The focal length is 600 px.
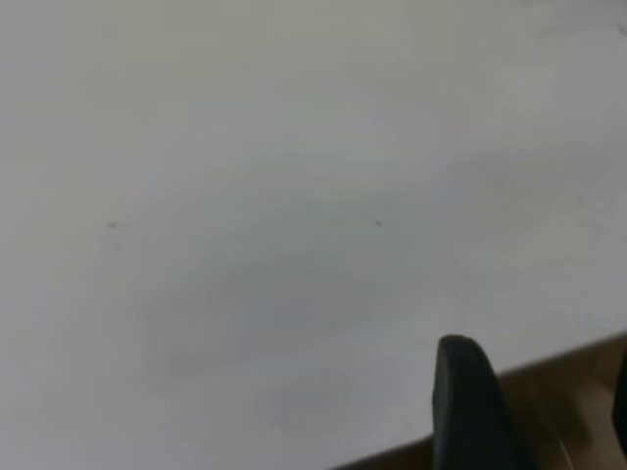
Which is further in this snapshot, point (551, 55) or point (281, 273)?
point (551, 55)

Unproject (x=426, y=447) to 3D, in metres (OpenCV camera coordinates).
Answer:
(0.071, 0.138, 0.404)

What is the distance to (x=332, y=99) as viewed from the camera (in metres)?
0.524

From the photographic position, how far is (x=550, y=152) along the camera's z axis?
49.0 cm

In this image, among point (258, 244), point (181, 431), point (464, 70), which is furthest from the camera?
point (464, 70)

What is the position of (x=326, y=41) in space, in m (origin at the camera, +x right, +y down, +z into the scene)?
(0.006, -0.184, 0.551)

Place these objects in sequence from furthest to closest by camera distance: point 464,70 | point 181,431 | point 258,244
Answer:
1. point 464,70
2. point 258,244
3. point 181,431

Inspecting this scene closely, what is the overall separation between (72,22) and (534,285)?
47.9cm

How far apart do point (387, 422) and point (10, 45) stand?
0.483 metres

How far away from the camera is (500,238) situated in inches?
18.18

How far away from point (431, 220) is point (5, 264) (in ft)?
1.102

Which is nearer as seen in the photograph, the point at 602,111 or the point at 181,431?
the point at 181,431

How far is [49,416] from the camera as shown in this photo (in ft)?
1.394

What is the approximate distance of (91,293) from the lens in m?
0.461

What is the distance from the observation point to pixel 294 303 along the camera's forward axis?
1.473ft

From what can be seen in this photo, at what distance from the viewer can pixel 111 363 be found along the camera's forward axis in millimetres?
438

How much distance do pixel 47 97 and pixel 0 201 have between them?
106 millimetres

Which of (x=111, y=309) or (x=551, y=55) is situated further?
(x=551, y=55)

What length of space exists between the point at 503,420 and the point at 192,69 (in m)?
0.509

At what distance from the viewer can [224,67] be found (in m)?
0.545

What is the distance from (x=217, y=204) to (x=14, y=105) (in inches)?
8.50

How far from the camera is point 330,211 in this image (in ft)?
1.572

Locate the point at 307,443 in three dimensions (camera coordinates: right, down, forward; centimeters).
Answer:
(-0.9, 13.6, 40.8)
